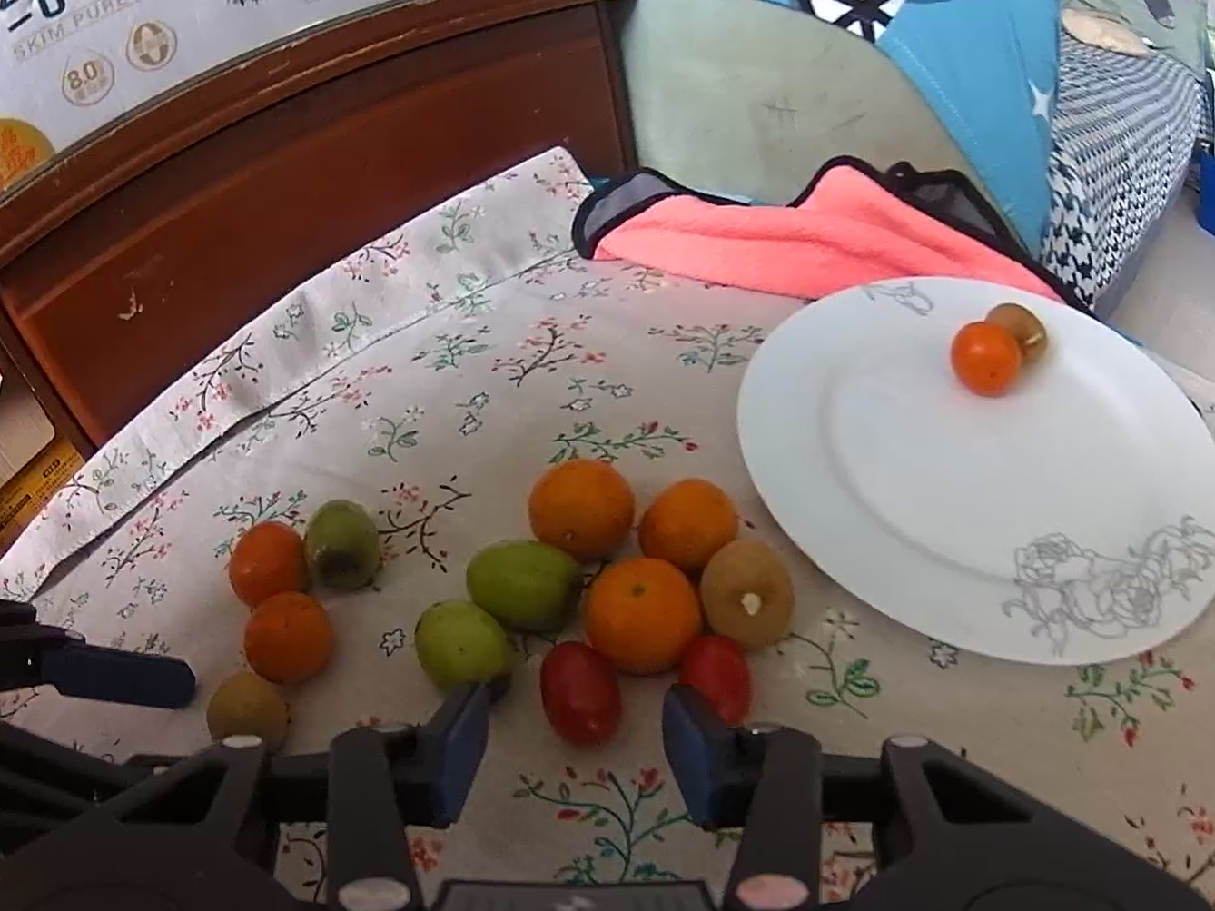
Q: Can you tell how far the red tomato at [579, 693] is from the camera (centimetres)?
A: Looks like 17.5 cm.
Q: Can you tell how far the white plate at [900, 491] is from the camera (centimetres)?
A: Looks like 21.2 cm.
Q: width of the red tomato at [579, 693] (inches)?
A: Looks like 0.8 in.
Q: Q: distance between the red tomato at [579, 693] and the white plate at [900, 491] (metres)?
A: ~0.130 m
